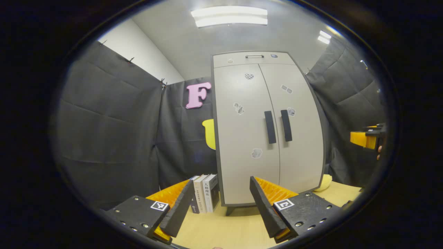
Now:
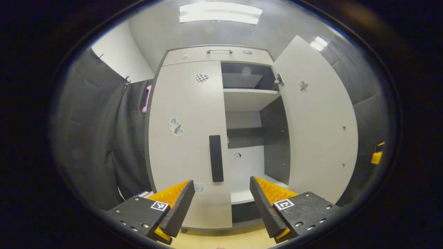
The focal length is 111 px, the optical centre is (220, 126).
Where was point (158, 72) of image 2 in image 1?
[213, 72]
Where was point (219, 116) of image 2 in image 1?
[267, 102]
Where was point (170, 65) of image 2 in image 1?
[220, 67]
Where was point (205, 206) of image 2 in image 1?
[261, 170]
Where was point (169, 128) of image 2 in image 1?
[234, 110]
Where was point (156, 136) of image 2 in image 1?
[224, 117]
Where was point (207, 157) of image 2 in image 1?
[263, 128]
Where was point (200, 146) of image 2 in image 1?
[258, 121]
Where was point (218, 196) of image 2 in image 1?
[271, 159]
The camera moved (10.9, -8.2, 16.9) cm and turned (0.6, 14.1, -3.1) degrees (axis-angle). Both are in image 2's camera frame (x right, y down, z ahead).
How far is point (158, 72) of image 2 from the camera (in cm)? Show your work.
Match in image 1: (213, 72)
Lens distortion: too large to triangulate
Estimated depth ≈ 37.9 cm
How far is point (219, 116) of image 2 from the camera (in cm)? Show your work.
Match in image 1: (267, 102)
Lens distortion: too large to triangulate
Estimated depth ≈ 34.5 cm
